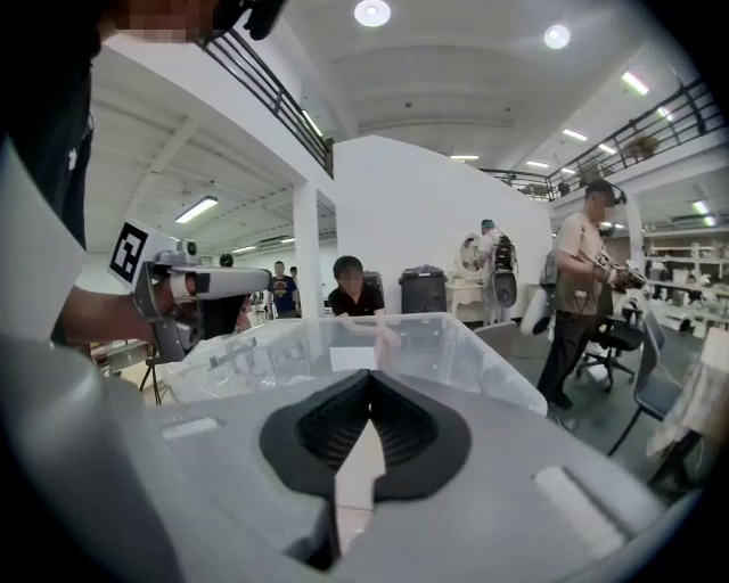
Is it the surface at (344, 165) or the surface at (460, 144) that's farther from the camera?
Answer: the surface at (460, 144)
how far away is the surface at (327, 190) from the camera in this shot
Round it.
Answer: about 8 feet
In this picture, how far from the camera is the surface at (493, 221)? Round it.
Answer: about 8 feet
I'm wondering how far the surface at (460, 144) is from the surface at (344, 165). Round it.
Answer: about 17 feet
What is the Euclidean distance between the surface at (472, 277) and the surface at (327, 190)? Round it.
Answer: about 9 feet
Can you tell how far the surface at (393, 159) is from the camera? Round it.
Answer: about 9 feet
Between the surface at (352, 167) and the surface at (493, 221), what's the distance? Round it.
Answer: about 9 feet
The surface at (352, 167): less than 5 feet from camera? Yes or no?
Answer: no
